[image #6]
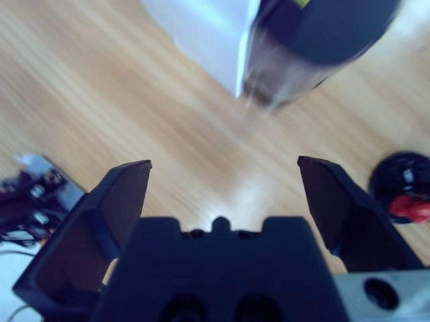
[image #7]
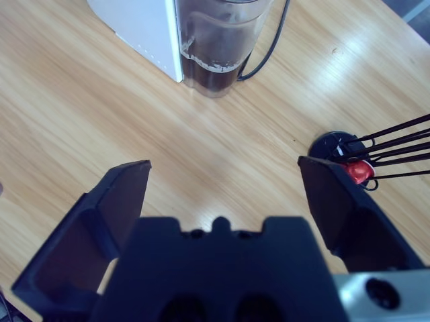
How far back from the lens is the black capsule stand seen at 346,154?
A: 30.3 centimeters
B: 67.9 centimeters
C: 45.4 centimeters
A
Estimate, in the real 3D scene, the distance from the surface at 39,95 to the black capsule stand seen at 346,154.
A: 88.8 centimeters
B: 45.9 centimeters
B
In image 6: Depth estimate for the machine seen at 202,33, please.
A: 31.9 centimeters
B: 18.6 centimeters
B
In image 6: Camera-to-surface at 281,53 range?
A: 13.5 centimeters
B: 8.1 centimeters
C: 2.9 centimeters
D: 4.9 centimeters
A
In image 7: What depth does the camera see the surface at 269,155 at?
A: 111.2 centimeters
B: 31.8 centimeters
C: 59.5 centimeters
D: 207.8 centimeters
B
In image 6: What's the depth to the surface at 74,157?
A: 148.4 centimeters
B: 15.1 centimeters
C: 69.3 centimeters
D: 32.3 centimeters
D
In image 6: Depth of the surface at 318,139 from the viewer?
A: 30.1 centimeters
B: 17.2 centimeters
A
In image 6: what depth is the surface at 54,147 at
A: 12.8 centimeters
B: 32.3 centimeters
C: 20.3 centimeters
B
